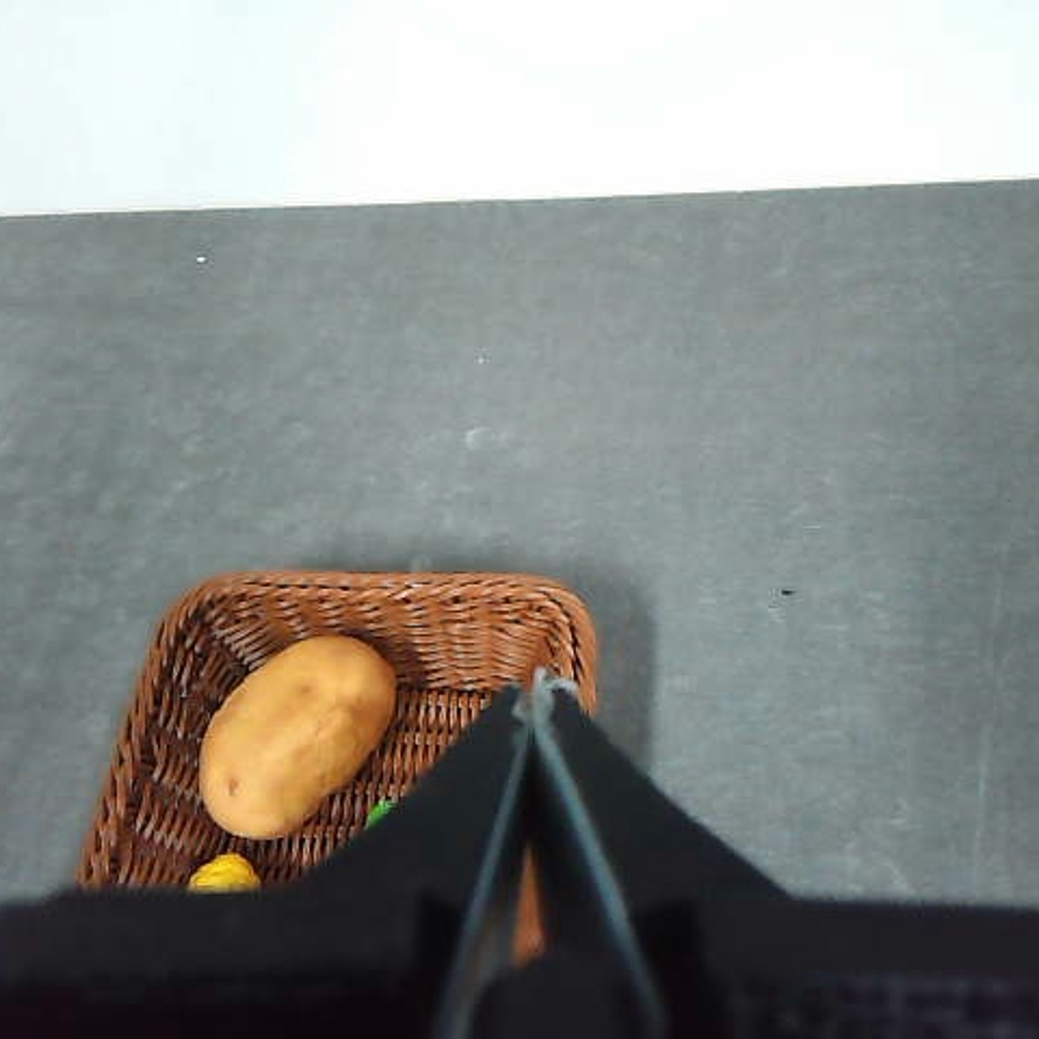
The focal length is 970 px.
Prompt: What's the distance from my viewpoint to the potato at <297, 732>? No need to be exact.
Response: Approximately 0.39 m.

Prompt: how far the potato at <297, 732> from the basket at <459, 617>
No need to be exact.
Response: Approximately 0.08 m.

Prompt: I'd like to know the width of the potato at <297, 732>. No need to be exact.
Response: Approximately 0.06 m.

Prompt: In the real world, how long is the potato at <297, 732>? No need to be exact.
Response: Approximately 0.09 m.

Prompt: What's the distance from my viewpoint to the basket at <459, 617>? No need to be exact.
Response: Approximately 0.42 m.

